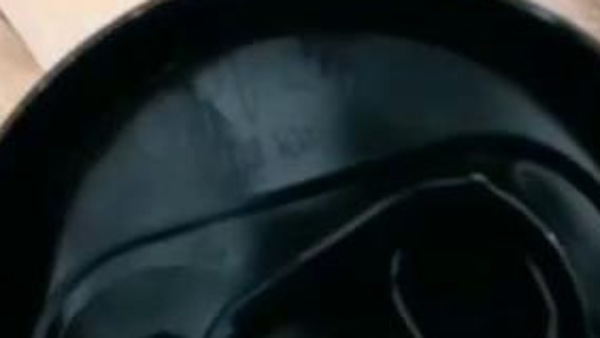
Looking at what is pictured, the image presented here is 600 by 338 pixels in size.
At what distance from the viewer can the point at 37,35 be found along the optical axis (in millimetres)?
220

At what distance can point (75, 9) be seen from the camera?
0.217 metres

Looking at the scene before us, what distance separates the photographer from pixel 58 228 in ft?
0.261

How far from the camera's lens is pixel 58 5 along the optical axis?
0.219 m

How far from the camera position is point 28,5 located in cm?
22.1

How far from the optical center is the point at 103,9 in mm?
215
